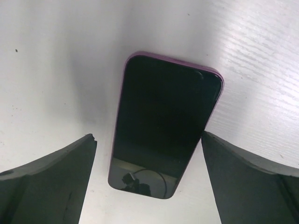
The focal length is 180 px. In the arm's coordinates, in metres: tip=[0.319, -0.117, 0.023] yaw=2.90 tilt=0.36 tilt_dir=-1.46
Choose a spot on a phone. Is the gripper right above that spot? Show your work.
Phone: pixel (163, 121)
Going straight down, the gripper lands at: (149, 132)
Offset right in the image ~ 0.012 m
Offset up in the image ~ 0.012 m
Image right, in the arm's axes = (cos(yaw), sin(yaw)) = (cos(2.90), sin(2.90)) = (-0.971, 0.239)
Image up, in the arm's axes = (-sin(yaw), cos(yaw)) = (-0.239, -0.971)
Move = offset right * image right + offset up * image up = 0.012 * (-0.971, 0.239) + 0.012 * (-0.239, -0.971) = (-0.015, -0.009) m
Target = tip + move = (0.319, -0.117) + (-0.015, -0.009) = (0.304, -0.126) m
Length of the move = sqrt((-0.015)**2 + (-0.009)**2) = 0.017 m
Lined up (within 0.02 m)? 0.017 < 0.02, so yes
